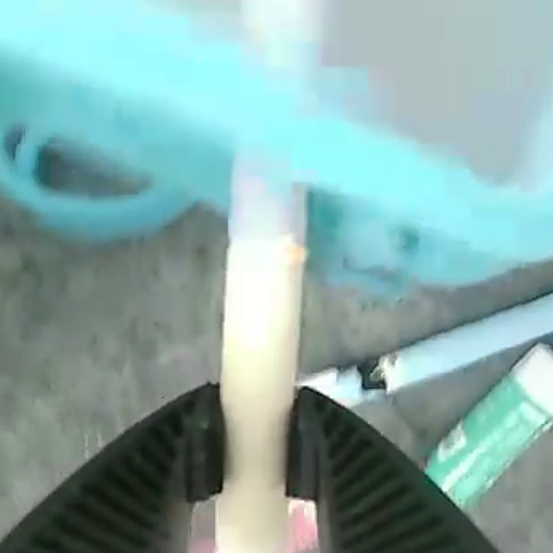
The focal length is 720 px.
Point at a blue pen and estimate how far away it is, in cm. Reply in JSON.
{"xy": [499, 332], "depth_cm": 21.6}
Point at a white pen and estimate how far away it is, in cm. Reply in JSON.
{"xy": [258, 313], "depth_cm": 12.8}
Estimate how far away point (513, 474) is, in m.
0.238
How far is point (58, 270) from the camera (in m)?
0.213
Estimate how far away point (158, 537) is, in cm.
9.5
